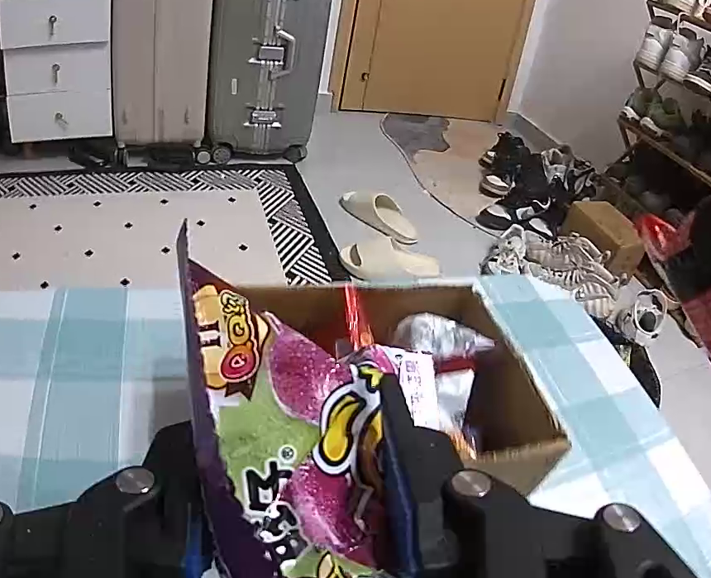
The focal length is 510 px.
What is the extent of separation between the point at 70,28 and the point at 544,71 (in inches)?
107.52

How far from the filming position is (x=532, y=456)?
1.086 feet

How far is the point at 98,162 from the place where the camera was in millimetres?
1791

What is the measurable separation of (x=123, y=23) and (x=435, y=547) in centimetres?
189.1

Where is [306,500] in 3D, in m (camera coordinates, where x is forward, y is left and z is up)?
(0.092, 0.009, -0.041)

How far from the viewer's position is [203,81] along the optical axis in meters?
1.737

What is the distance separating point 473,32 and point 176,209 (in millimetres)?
2031

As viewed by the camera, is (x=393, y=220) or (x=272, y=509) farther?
(x=393, y=220)

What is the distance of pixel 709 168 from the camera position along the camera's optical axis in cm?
160.5

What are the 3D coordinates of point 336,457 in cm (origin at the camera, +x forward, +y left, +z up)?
(9.8, 0.3, -3.3)

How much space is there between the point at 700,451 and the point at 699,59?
4.769 ft

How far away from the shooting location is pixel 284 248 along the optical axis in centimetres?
164.1

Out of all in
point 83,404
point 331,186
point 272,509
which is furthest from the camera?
point 331,186

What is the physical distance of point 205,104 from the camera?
1803 millimetres

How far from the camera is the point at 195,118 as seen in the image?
1.825 metres

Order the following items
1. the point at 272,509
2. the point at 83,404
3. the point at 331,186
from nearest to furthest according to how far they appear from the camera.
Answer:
the point at 272,509 → the point at 83,404 → the point at 331,186

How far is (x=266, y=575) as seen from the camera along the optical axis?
0.080 metres

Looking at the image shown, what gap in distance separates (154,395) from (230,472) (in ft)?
1.284

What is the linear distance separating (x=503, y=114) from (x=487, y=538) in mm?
3385

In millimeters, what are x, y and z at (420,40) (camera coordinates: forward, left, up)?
(2588, -387, 1372)

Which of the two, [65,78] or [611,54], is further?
[611,54]

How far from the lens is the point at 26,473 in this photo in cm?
34.0

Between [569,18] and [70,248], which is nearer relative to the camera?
[70,248]
